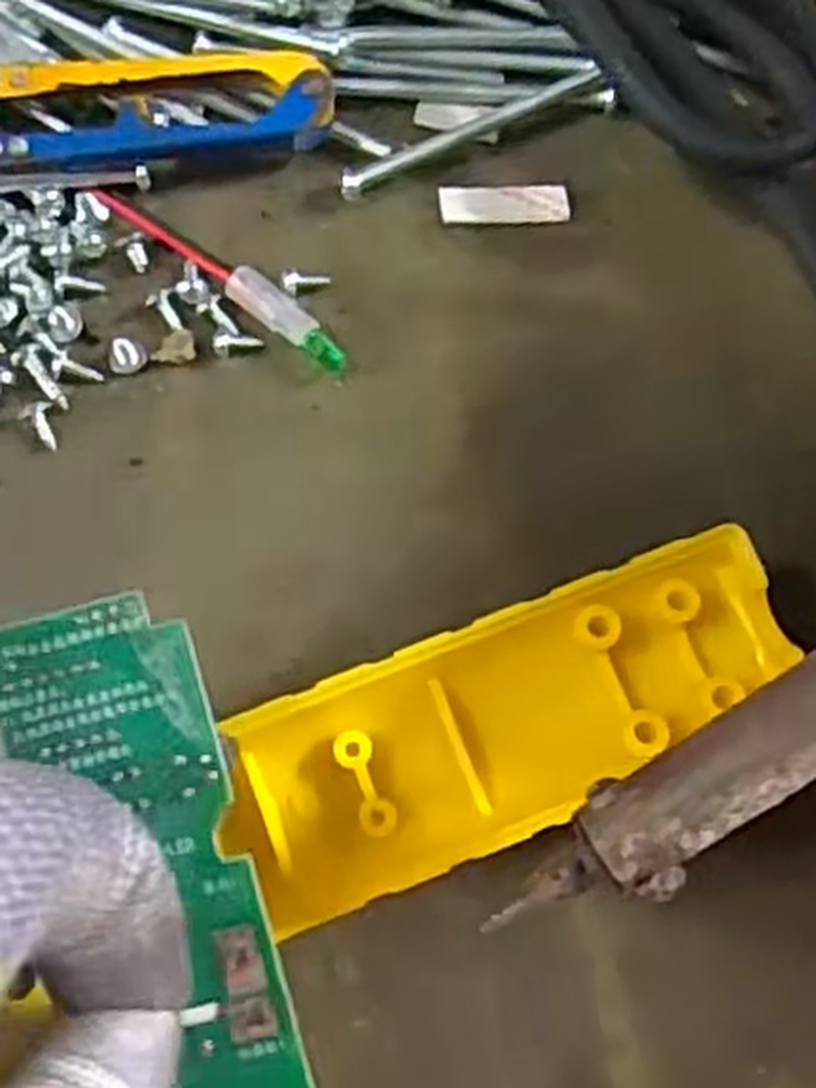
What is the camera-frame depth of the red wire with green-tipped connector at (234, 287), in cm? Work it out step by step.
Opposite edges: (97, 190), (342, 373)
Real size parallel to the image plane ≈ 5.8 cm
Size in pixels = √((342 − 97)² + (373 − 190)²) = 306 px
Focal length ≈ 1170 px
Depth = focal length × real size / size in pixels = 1170 × 5.8 / 306 = 22.2 cm
